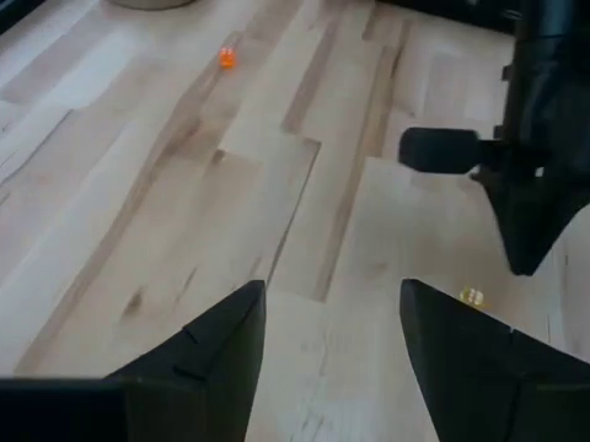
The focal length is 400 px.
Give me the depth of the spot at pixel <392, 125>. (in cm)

40.0 centimetres

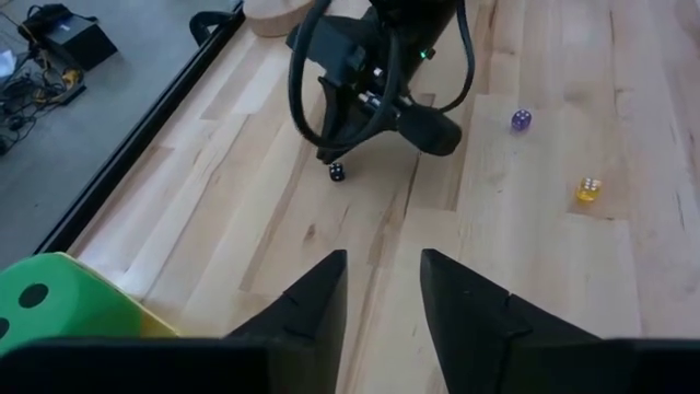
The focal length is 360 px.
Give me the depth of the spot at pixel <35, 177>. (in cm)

214.9 centimetres

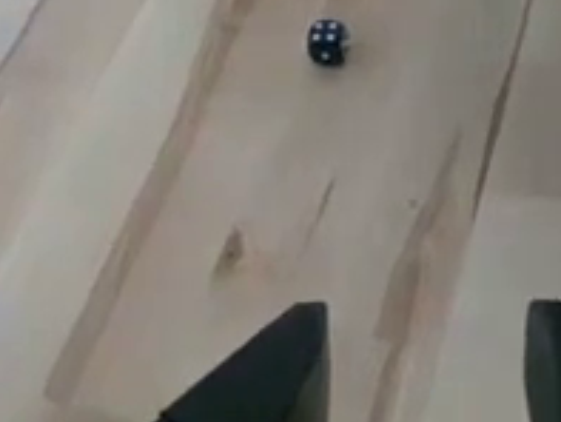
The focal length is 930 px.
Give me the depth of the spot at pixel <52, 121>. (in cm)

40.1 centimetres

